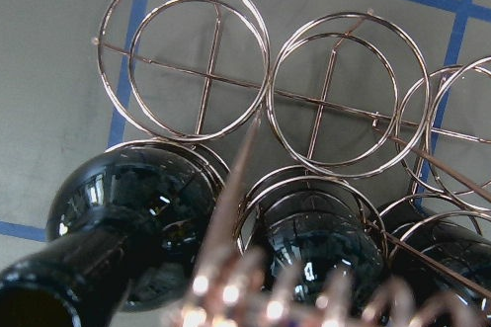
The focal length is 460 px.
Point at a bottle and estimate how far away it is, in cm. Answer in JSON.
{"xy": [125, 185], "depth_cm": 18.3}
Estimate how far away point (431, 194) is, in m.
0.359
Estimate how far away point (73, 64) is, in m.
0.333
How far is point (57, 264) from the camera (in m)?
0.107
